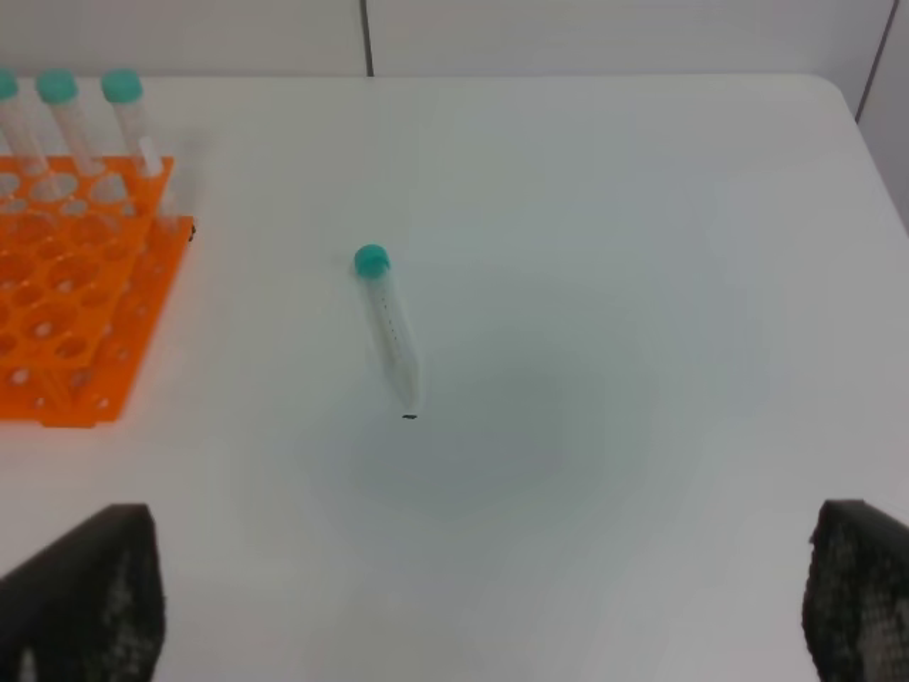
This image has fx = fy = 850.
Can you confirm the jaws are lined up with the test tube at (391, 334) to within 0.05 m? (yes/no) no
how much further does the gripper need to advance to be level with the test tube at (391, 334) 0.375 m
